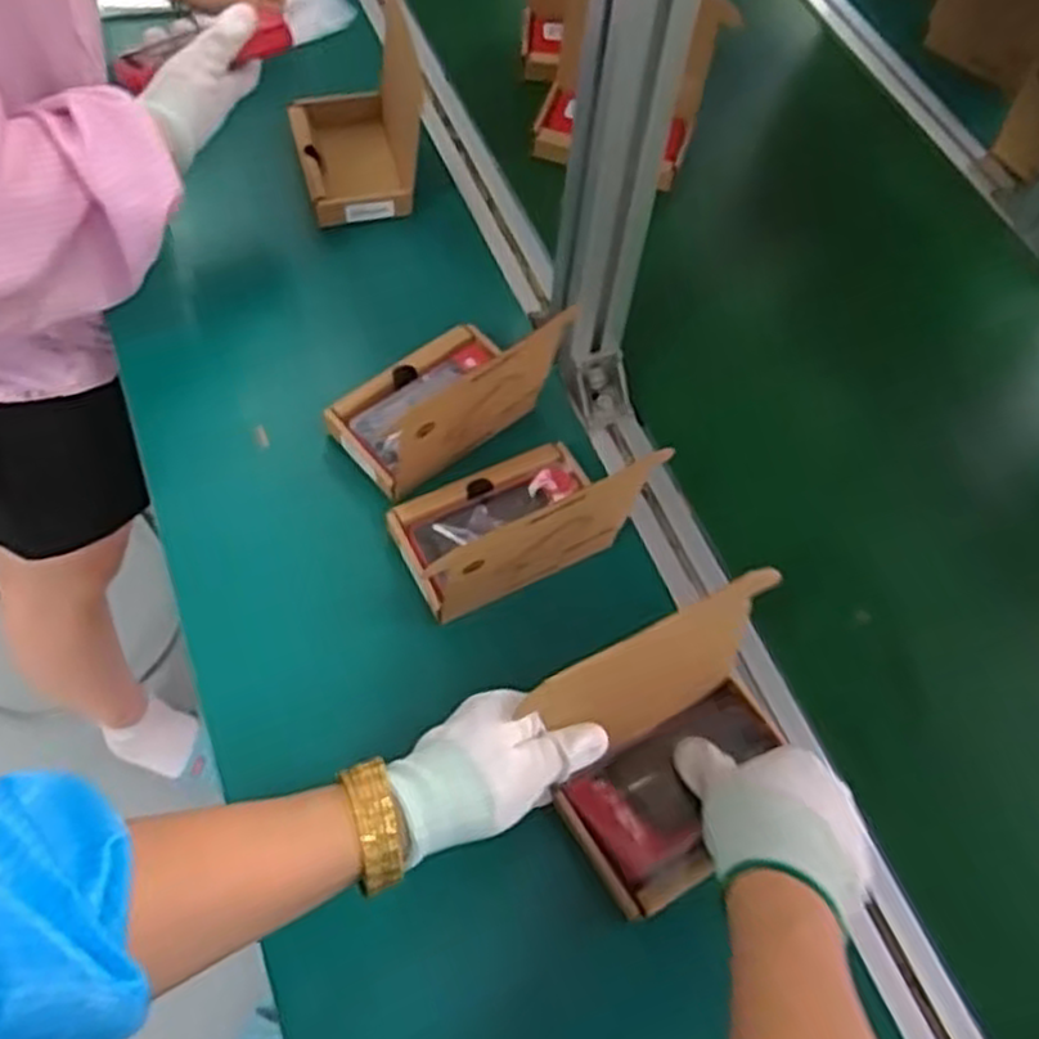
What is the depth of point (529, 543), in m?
0.528
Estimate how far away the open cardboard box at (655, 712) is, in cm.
50.9
